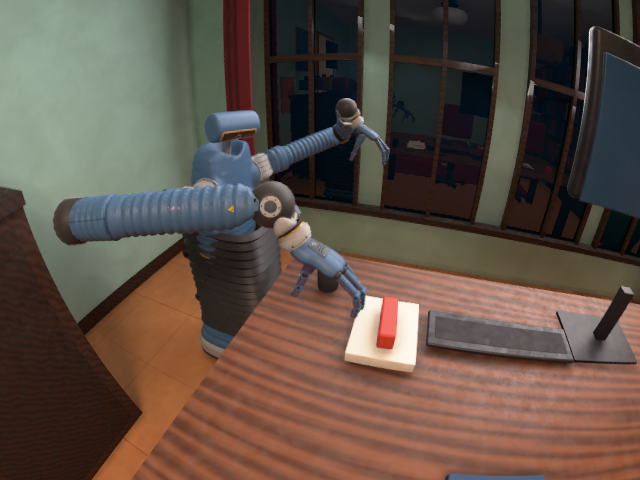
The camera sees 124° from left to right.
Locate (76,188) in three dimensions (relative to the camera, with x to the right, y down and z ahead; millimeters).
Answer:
(-1658, -351, 1520)

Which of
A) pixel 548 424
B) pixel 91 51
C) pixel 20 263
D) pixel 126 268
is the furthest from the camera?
pixel 126 268

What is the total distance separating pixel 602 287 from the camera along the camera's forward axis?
1.934 meters

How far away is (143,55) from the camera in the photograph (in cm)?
174.3

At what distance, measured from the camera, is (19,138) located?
101.9 cm

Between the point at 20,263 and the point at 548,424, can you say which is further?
the point at 20,263

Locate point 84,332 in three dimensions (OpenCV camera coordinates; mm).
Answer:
(-1781, 699, 1668)

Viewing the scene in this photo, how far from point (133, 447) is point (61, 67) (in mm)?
2279

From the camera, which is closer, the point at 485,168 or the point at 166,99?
the point at 485,168

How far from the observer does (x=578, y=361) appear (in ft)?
2.218

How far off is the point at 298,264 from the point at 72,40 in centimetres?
207.2

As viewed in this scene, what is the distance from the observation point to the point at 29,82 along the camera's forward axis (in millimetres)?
961

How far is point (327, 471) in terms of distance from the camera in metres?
0.517

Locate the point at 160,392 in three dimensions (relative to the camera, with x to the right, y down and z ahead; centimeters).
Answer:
(-92.6, 88.5, 139.0)

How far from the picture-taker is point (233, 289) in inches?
51.57

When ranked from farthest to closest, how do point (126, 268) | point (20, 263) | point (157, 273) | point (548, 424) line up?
point (157, 273) → point (126, 268) → point (20, 263) → point (548, 424)

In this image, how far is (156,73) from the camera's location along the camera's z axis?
1.935 m

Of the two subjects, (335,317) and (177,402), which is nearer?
(335,317)

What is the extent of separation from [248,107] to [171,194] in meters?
1.798

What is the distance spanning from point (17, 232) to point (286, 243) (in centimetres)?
95.3

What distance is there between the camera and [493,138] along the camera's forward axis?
1.821m

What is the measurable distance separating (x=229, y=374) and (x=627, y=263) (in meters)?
3.122

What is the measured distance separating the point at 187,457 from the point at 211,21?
2.932 m
